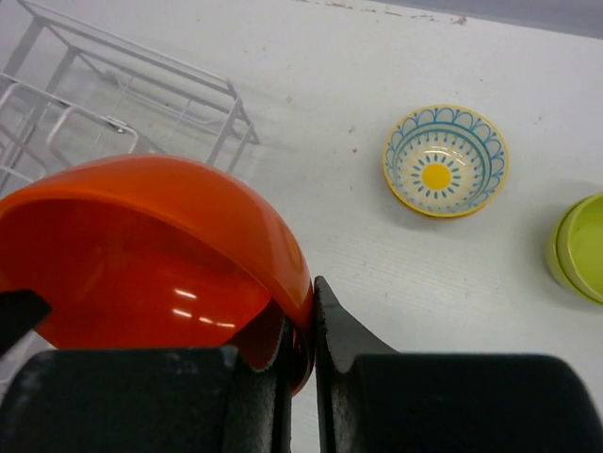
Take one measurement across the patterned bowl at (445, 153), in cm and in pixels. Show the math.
Actual size ~ 12.2 cm
Edge pixels: (382, 160), (508, 160)
Apparent size = 508 - 382 = 126 px
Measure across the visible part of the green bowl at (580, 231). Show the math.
Actual size ~ 8.2 cm
Edge pixels: (579, 203), (579, 291)
Apparent size = 291 - 203 = 88 px
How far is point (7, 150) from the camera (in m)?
0.500
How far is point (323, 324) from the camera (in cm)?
9.4
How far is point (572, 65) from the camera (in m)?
0.439
